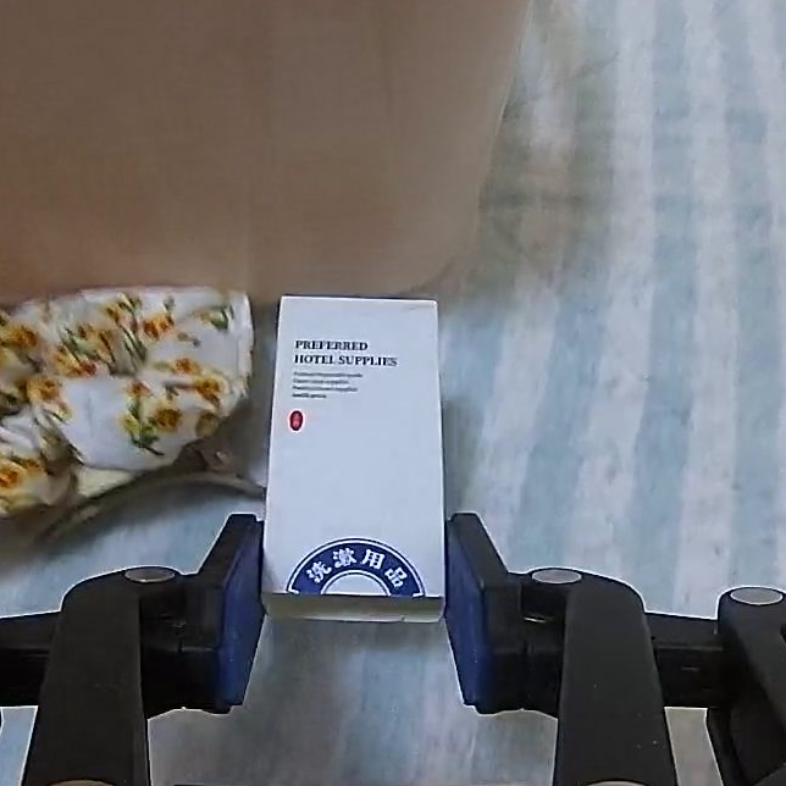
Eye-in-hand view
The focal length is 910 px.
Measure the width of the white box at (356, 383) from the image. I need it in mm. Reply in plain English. For the white box at (356, 383), the width is 26 millimetres.
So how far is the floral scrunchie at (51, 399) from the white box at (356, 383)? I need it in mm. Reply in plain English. The direct distance between the floral scrunchie at (51, 399) and the white box at (356, 383) works out to 70 millimetres.
